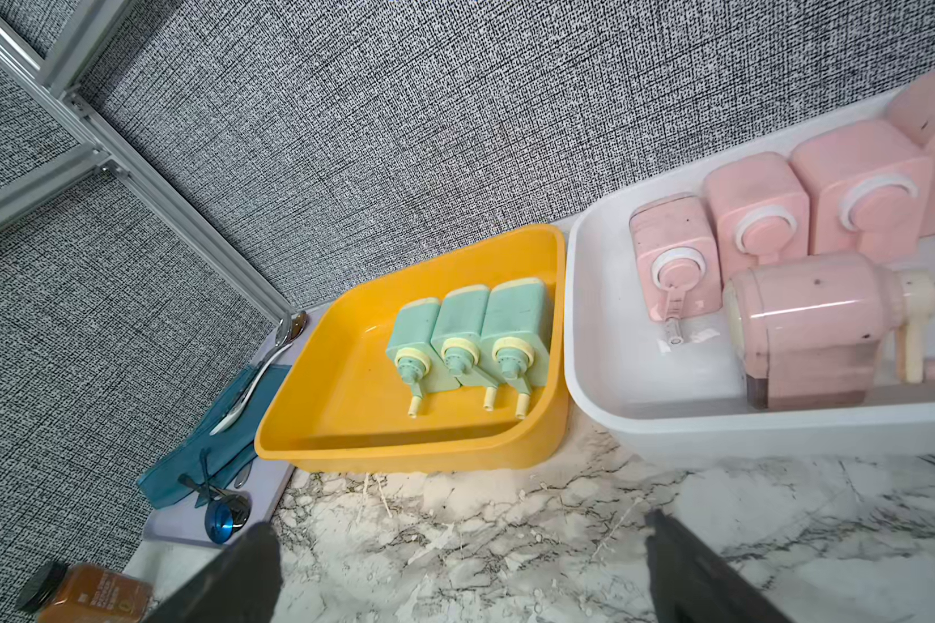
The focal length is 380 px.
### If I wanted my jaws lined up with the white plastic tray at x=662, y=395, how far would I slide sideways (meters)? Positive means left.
-0.158

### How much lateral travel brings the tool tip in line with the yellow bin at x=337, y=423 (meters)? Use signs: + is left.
0.166

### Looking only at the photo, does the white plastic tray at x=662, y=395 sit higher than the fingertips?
yes

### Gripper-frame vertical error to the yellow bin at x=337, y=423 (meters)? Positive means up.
-0.237

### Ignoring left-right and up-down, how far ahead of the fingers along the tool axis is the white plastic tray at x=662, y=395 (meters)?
0.188

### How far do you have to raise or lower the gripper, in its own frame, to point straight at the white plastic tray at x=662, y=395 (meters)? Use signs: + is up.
-0.090

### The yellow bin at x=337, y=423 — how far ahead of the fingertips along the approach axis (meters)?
0.331

